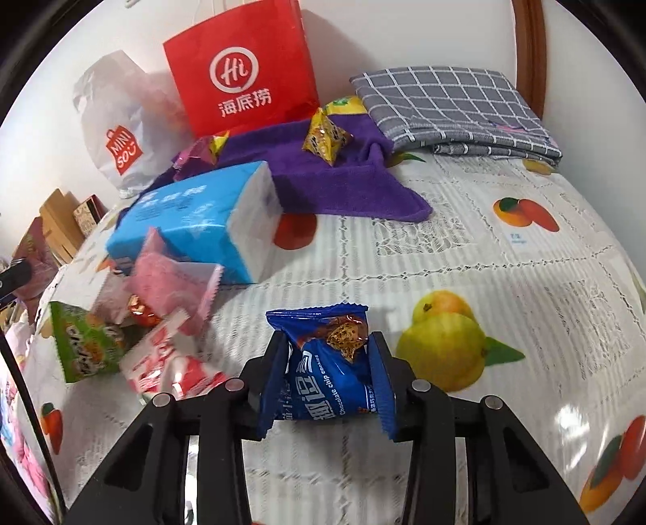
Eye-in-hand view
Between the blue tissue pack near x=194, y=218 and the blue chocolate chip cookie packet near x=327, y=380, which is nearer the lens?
blue chocolate chip cookie packet
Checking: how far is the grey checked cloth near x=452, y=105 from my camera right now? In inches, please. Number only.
11.8
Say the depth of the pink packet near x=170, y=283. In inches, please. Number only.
5.5
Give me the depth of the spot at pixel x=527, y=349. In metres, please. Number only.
0.107
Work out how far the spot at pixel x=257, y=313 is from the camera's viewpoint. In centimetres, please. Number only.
15.8
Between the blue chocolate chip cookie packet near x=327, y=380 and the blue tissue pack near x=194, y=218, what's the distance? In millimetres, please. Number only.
127
